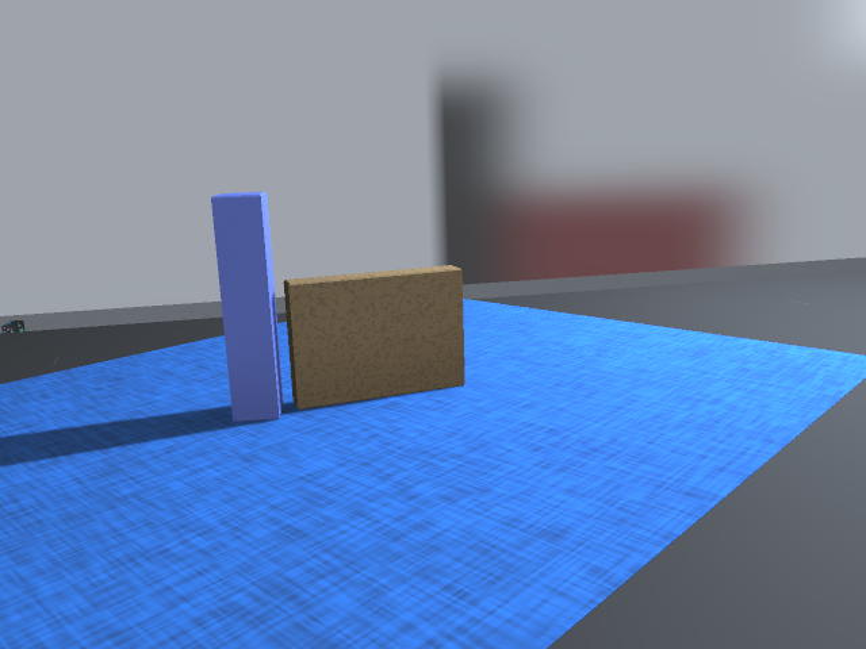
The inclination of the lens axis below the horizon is 13°.
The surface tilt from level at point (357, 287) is 90°.
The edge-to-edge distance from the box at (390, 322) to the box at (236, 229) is 0.5 centimetres.
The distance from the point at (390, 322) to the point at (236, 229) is 8.6 centimetres.
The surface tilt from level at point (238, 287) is 90°.
